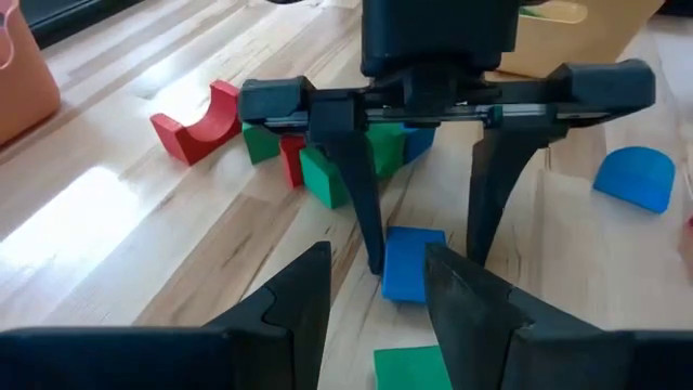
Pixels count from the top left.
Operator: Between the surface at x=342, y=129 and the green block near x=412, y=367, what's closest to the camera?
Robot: The green block near x=412, y=367
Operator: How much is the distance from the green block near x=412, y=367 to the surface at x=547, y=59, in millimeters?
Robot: Around 268 mm
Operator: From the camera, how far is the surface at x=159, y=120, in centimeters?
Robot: Around 23 cm
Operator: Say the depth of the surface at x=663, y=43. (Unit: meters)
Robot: Around 0.34 m
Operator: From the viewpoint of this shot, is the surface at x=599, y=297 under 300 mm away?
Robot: Yes
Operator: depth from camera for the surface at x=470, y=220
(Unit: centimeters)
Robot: Around 17 cm
